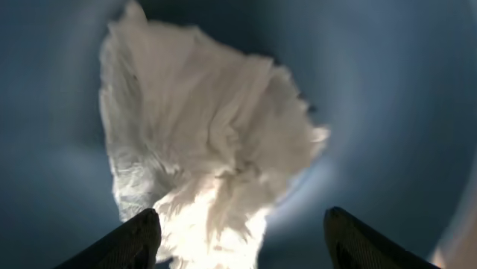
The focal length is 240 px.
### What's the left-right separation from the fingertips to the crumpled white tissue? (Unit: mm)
13 millimeters left to line up with the crumpled white tissue.

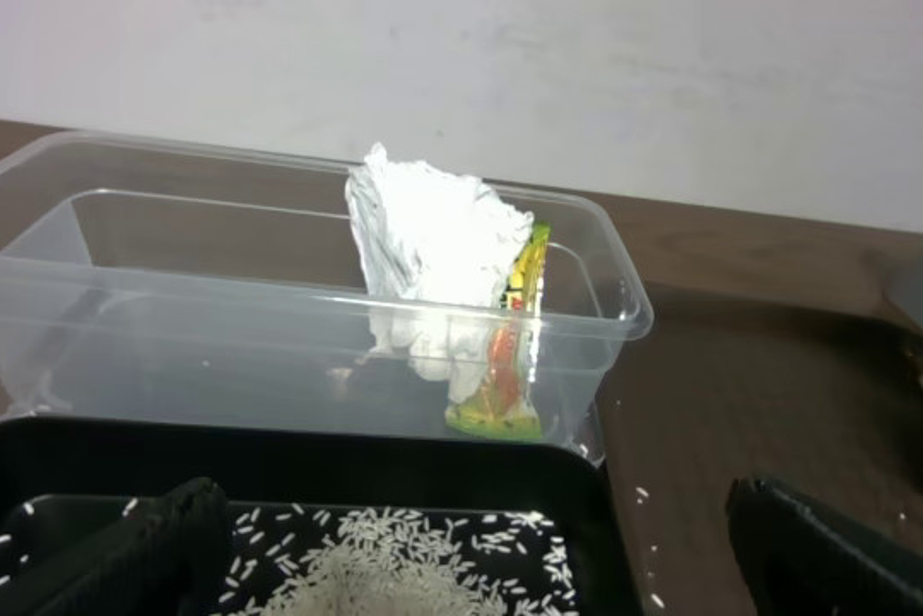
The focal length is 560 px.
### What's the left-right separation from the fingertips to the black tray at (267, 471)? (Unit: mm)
95 millimeters left to line up with the black tray at (267, 471).

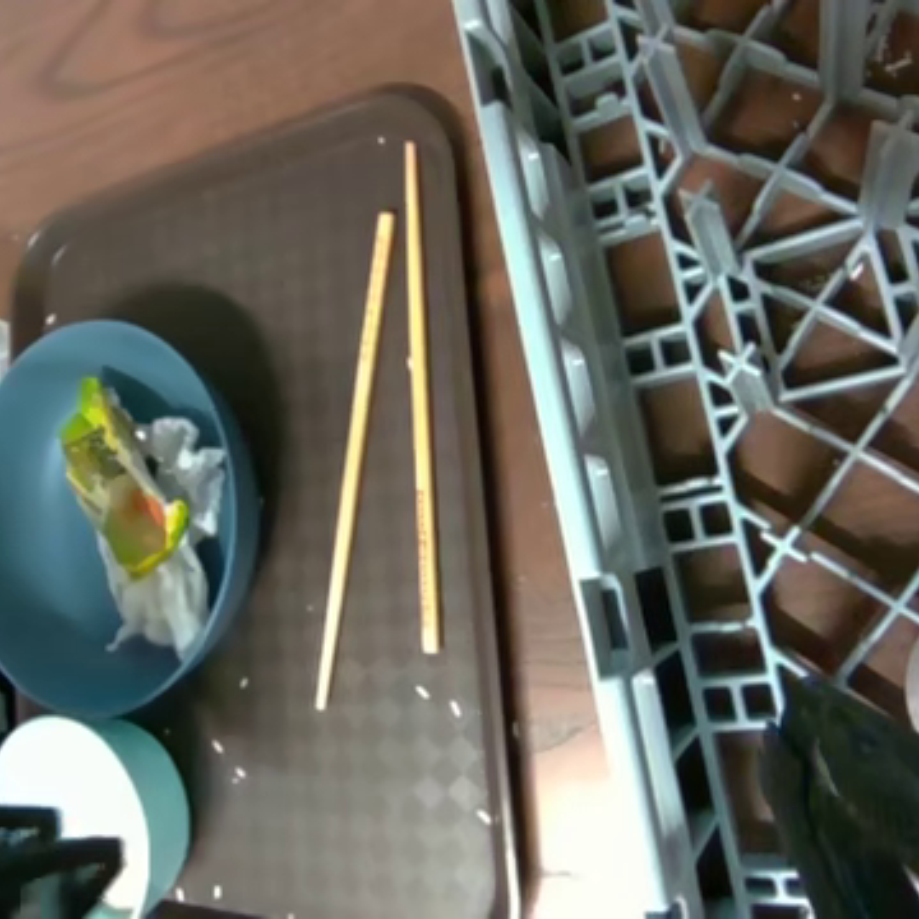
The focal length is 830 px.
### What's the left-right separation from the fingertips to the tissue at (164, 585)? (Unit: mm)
98 millimeters left to line up with the tissue at (164, 585).

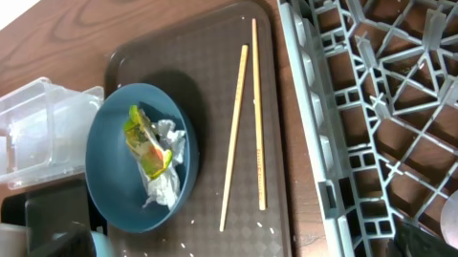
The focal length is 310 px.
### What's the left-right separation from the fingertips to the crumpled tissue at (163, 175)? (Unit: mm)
98 millimeters left to line up with the crumpled tissue at (163, 175).

